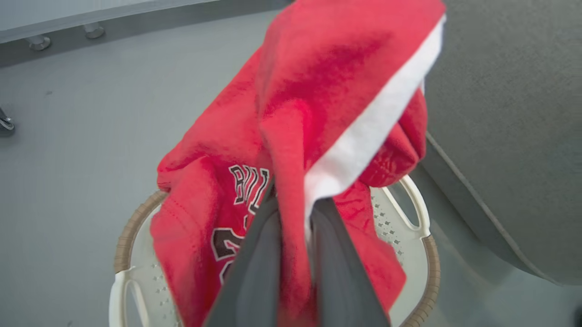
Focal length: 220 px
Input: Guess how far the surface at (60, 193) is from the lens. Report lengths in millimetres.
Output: 323
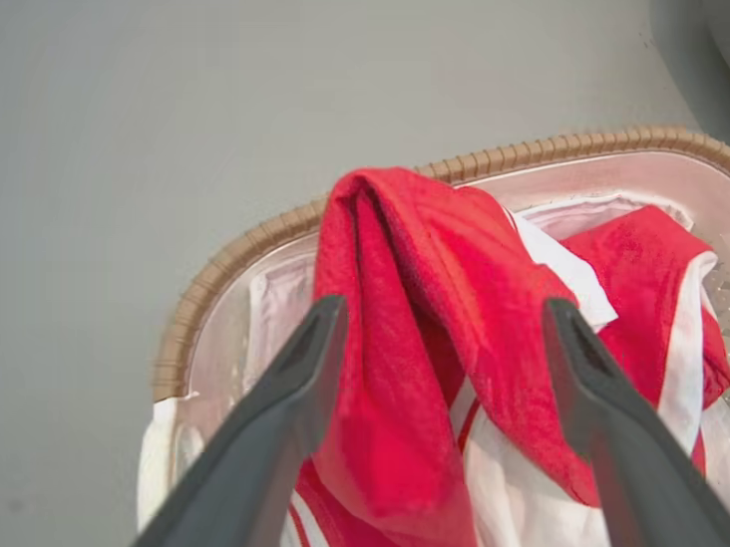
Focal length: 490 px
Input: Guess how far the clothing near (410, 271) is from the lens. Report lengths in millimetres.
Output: 148
